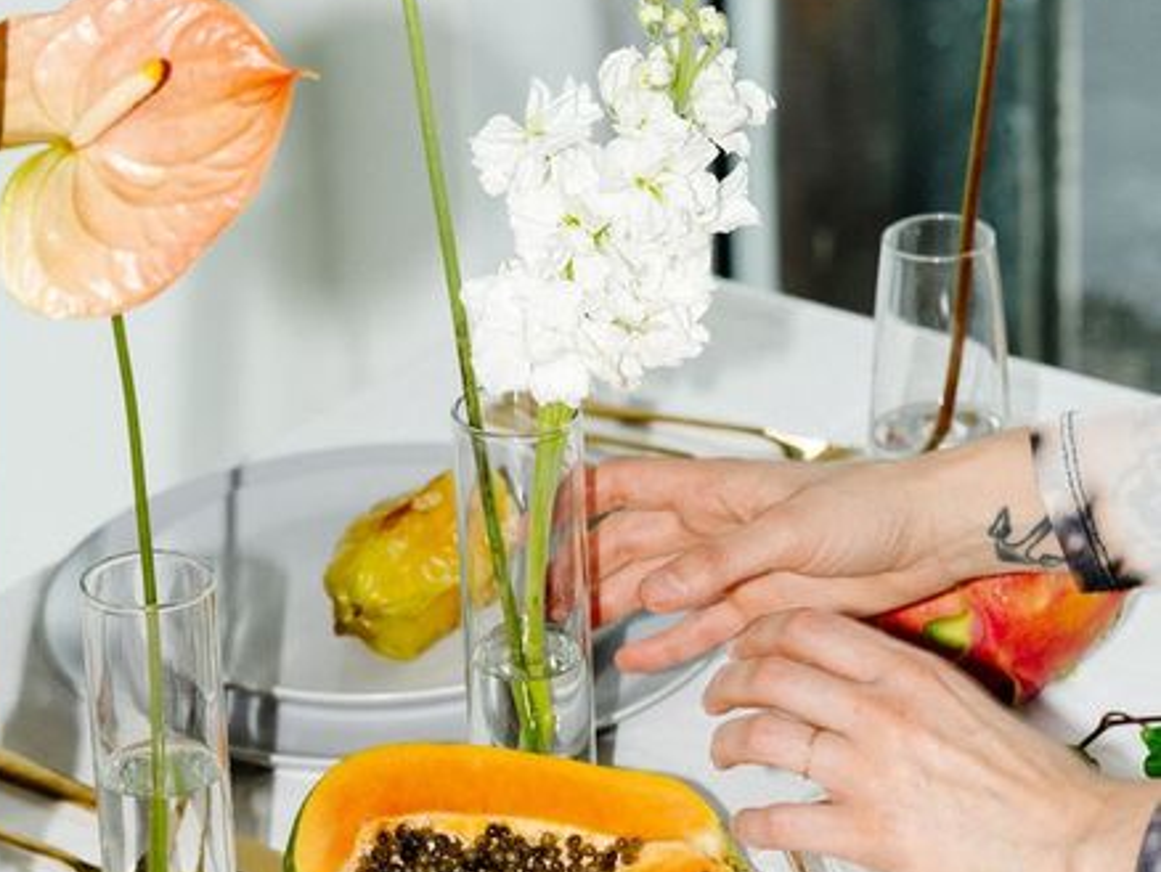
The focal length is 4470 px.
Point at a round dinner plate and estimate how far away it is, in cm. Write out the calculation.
Pixel: (292, 608)
Endpoints: (91, 534), (632, 714)
Span in the image = √((632 - 91)² + (714 - 534)²) = 570 px
True span ≈ 22.6 cm
Distance from the camera = focal length × true span / span in the image = 4470 × 22.6 / 570 = 177.2 cm
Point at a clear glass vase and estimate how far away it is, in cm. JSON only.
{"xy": [163, 796], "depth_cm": 144.5}
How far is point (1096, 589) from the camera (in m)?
1.694
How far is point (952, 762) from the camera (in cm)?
153.0
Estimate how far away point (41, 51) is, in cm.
128.0
